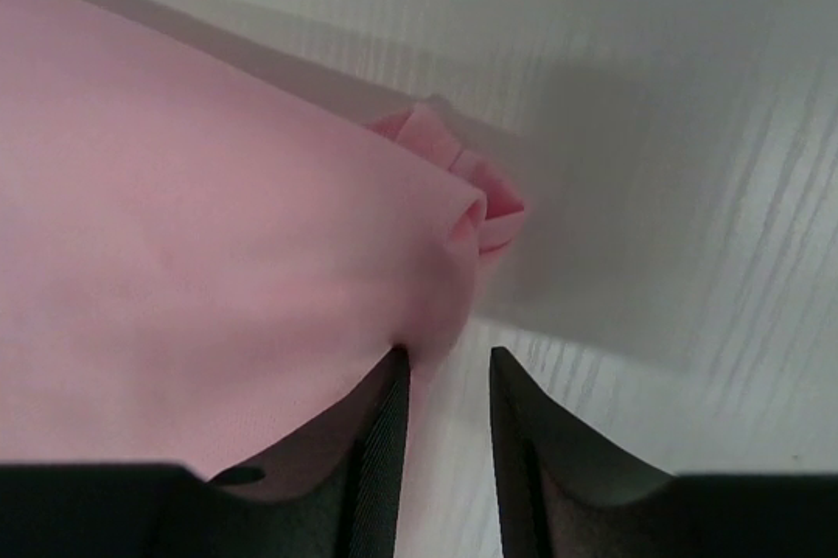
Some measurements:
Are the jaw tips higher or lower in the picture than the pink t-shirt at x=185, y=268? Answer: Lower
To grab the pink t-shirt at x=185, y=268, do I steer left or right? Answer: Left
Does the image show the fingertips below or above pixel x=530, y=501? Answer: Above
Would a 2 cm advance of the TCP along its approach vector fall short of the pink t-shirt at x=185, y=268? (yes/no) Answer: Yes
